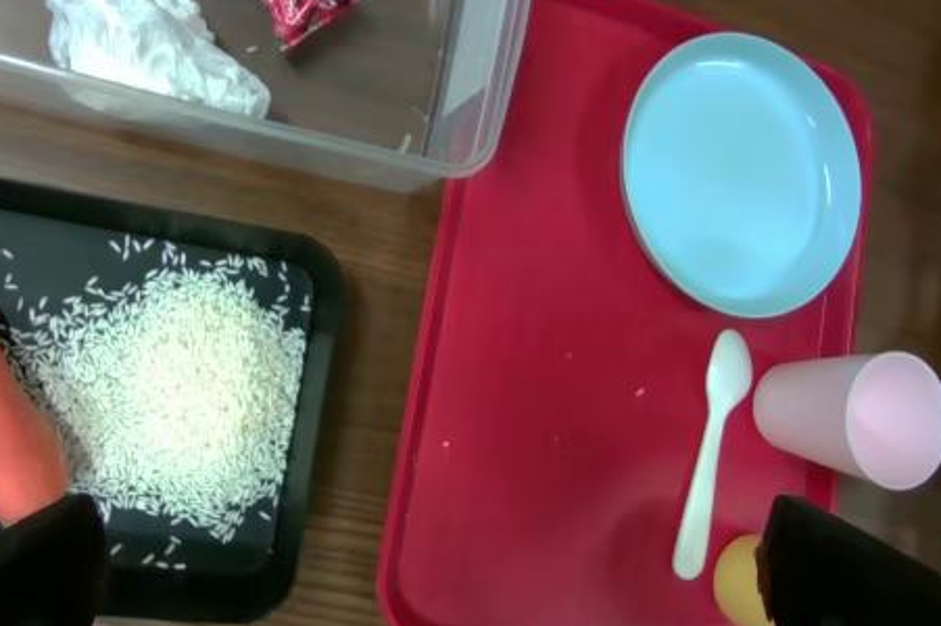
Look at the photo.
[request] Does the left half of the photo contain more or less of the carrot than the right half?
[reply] more
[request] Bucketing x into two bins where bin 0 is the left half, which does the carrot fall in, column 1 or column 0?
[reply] column 0
